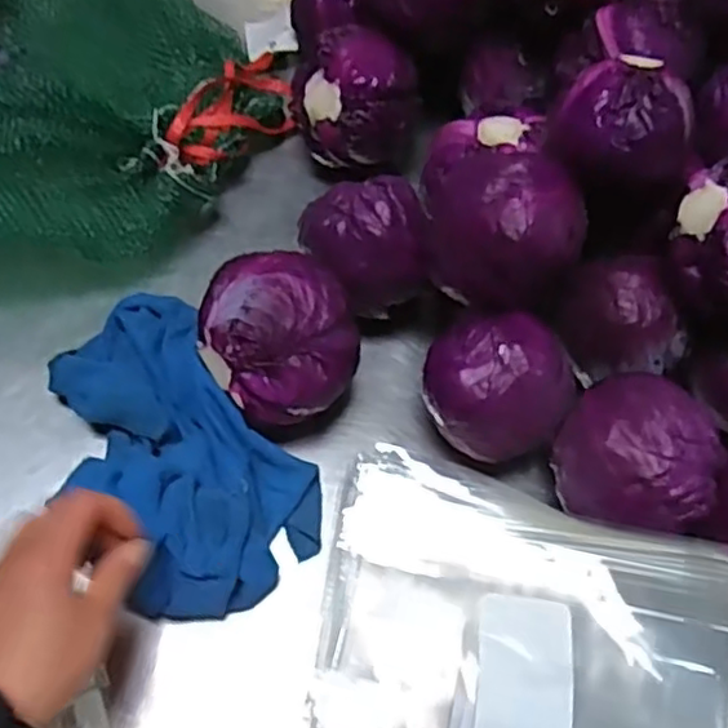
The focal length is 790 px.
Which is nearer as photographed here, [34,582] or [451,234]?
[34,582]

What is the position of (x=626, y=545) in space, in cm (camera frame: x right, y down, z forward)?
(18.0, 12.4, 53.9)

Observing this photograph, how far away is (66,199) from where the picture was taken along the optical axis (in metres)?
0.610

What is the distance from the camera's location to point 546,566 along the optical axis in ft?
1.779

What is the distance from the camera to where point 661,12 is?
59.0 cm

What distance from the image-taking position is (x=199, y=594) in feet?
1.664

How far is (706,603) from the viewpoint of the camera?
51.4cm

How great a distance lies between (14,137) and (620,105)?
17.54 inches

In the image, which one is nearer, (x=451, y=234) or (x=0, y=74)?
(x=451, y=234)

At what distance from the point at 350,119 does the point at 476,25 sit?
0.406 ft

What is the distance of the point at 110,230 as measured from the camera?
24.22 inches

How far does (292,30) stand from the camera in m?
0.760

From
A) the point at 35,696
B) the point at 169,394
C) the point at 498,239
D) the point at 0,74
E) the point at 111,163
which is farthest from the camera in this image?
the point at 0,74

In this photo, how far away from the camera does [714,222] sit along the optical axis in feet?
1.706

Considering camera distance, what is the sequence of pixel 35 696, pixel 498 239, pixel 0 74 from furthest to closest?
pixel 0 74 → pixel 498 239 → pixel 35 696

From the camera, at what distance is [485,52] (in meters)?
0.676

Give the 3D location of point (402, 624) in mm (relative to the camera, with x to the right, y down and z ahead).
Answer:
(25, 174, 522)

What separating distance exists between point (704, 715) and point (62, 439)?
1.602ft

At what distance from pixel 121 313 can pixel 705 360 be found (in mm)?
436

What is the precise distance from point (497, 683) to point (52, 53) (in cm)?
68.0

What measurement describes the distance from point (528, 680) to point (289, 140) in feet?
1.679

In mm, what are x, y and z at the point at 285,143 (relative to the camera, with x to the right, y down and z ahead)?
(-73, -206, 746)

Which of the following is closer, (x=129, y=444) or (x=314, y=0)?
(x=129, y=444)
